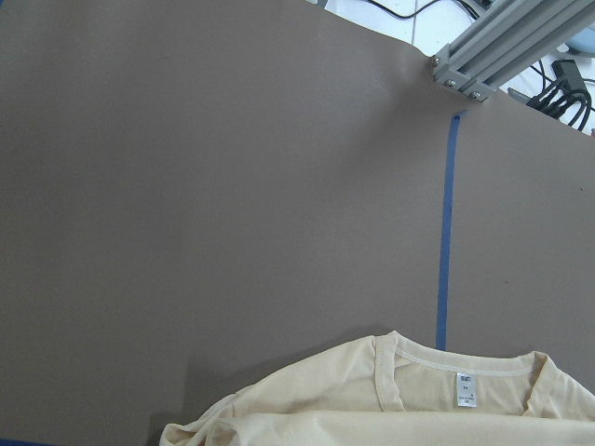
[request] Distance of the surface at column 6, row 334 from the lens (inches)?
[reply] 10.0
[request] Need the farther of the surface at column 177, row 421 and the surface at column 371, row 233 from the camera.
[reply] surface at column 371, row 233
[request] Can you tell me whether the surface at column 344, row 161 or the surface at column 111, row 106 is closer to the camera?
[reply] surface at column 111, row 106
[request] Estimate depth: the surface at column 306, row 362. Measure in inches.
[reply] 12.4
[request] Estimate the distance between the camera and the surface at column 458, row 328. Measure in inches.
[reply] 14.8
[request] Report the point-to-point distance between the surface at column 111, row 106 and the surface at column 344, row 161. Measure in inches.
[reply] 7.5
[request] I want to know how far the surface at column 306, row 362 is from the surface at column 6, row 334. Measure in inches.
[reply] 7.6
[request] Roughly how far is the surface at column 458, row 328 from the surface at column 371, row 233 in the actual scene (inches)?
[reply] 4.4
